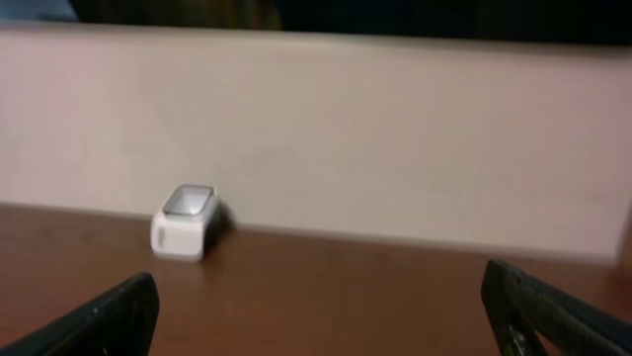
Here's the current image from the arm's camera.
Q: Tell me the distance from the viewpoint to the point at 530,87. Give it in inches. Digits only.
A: 21.4
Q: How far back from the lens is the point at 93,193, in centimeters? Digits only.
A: 67.2
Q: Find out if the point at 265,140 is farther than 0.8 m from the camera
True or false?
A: False
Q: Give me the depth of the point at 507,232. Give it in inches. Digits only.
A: 24.2
